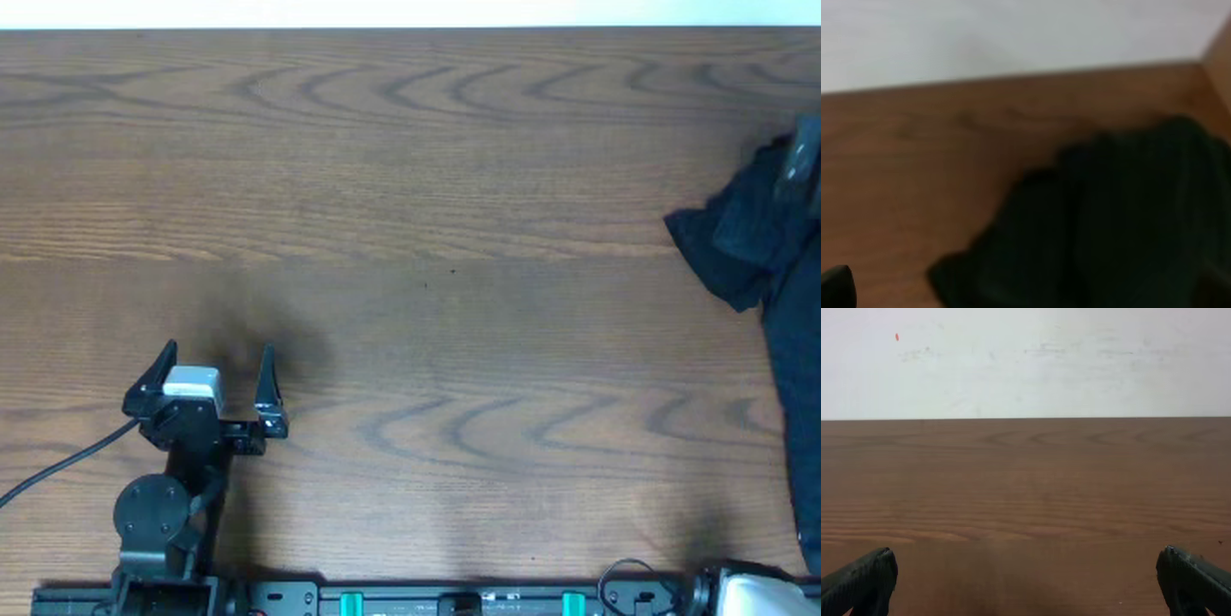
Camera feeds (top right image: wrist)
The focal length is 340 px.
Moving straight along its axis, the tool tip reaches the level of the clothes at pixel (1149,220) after 27 centimetres.
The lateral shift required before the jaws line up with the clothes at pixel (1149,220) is 15 centimetres to the right.
